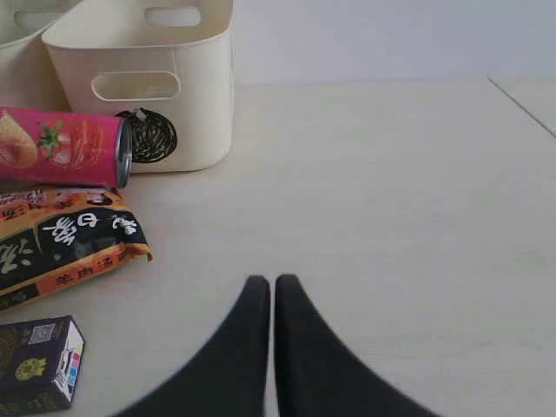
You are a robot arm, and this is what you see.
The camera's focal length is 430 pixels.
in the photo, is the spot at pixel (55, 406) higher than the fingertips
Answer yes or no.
No.
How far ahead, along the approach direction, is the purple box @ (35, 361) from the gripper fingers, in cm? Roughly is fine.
Around 11 cm forward.
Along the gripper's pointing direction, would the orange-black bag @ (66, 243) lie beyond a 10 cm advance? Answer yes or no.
yes
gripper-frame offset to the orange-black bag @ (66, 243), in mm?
It's 155 mm to the left, 79 mm down and 190 mm forward in the gripper's frame.
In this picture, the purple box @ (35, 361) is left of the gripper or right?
I'd say left.
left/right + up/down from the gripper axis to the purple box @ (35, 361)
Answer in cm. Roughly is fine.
To center the purple box @ (35, 361) on the tool axis, the gripper moves 14 cm to the left and 11 cm down.
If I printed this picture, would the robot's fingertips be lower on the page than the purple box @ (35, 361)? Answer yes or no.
No.
